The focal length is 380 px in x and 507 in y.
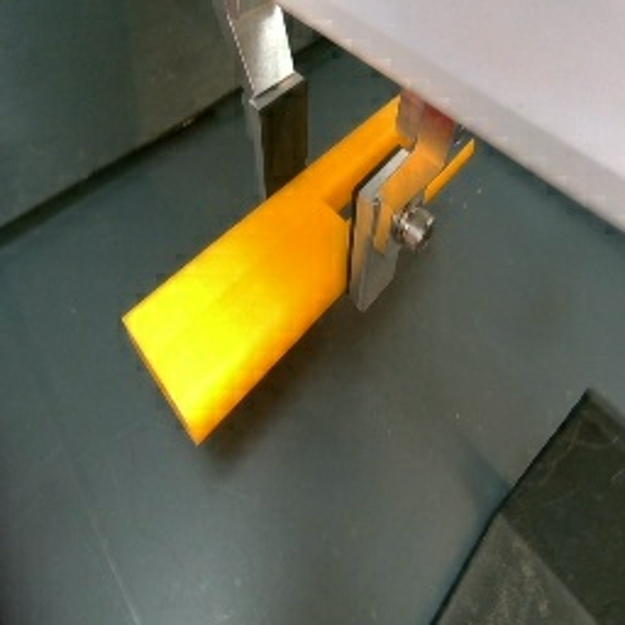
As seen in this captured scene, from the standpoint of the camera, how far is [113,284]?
0.171 metres

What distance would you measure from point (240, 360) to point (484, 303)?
114 millimetres

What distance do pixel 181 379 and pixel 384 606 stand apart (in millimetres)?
82

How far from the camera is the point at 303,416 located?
0.145 meters

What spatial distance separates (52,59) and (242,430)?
161 millimetres

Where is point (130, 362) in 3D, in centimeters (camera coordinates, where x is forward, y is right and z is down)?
(15.4, -7.1, 1.5)

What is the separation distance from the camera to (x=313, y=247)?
140mm

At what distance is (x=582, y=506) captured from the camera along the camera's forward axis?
0.112 m

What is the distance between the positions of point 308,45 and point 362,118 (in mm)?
60

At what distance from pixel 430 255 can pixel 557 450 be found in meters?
0.087

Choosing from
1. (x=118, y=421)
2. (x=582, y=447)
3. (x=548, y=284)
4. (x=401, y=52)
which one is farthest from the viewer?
(x=548, y=284)

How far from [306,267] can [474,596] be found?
3.72 inches

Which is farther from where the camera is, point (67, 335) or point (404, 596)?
point (67, 335)

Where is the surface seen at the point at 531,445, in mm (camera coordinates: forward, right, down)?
(142, 85, 38)

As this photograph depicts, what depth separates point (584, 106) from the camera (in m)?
0.055

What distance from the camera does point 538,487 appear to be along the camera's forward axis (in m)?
0.118

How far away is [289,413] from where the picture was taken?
5.73 inches

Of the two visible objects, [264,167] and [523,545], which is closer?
[523,545]

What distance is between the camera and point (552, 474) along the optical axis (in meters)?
0.116

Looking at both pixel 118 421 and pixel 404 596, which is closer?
pixel 404 596

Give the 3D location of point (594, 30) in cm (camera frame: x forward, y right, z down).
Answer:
(5.2, 4.0, -2.9)

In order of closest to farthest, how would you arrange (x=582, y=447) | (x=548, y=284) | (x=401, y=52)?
(x=401, y=52)
(x=582, y=447)
(x=548, y=284)

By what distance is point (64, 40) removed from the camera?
0.593 ft
